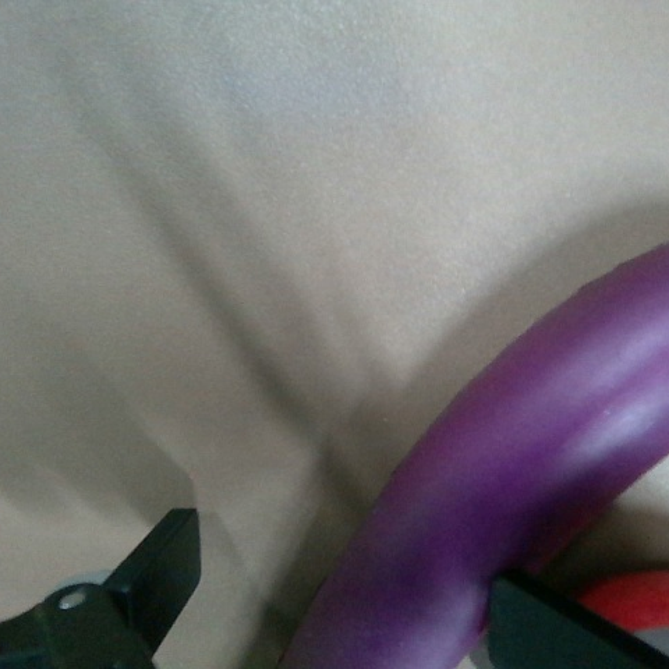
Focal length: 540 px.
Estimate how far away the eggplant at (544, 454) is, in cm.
11.2
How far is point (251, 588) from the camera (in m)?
0.153
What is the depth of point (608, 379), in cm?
10.4
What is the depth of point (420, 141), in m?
0.127
